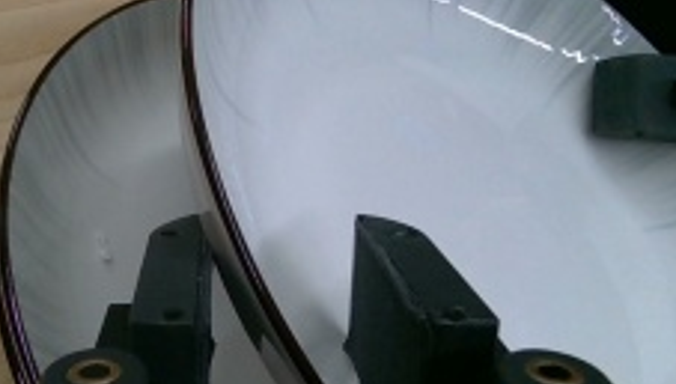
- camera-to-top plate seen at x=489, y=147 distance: 7.5 in
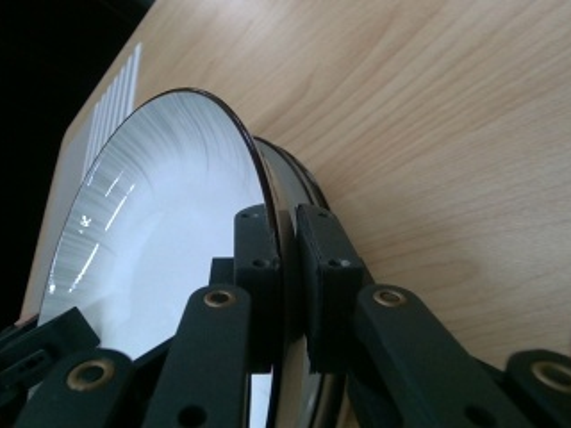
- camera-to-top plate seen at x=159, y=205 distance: 7.3 in
